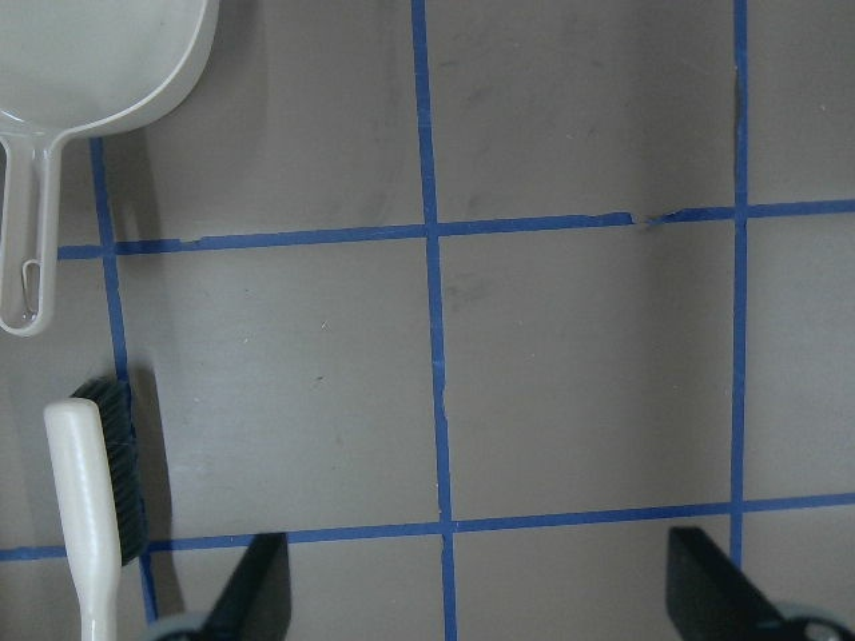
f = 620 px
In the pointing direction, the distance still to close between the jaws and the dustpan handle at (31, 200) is 23.6 cm.
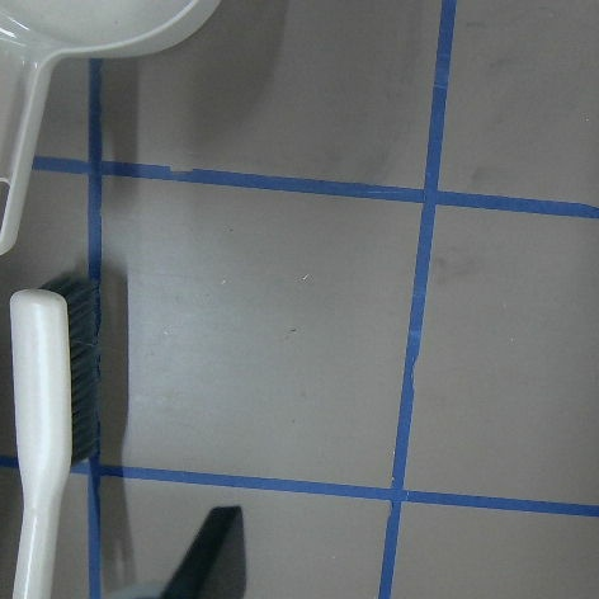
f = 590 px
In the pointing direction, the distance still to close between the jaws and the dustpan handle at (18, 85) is 20.0 cm.
